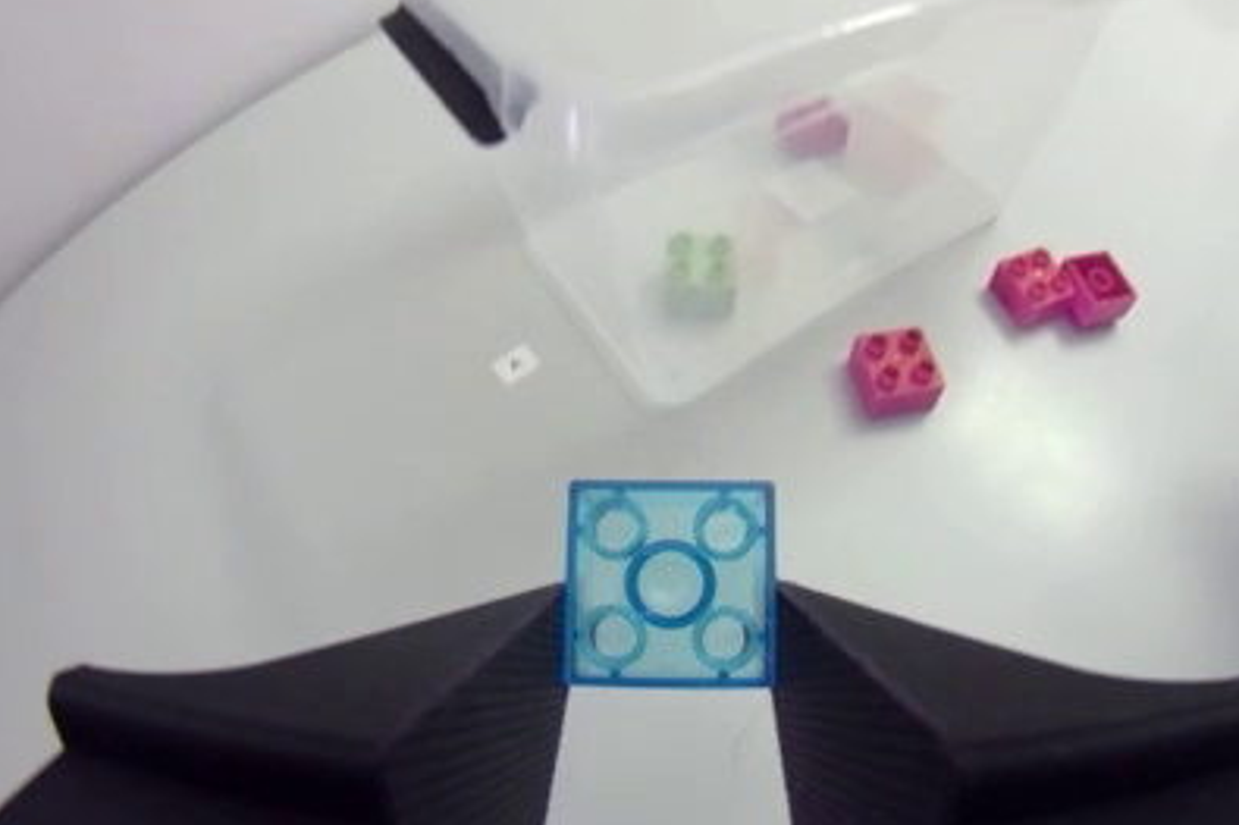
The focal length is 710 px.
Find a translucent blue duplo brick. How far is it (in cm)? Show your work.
Position in the image: (669, 588)
Edges: (566, 585), (776, 585)
Size in pixels = 776 - 566 = 210 px
Physical size ≈ 3.1 cm
Depth = focal length · physical size / size in pixels = 710 · 3.1 / 210 = 10.5 cm
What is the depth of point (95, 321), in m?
0.362
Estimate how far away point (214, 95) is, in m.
0.445
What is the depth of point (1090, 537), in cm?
26.0
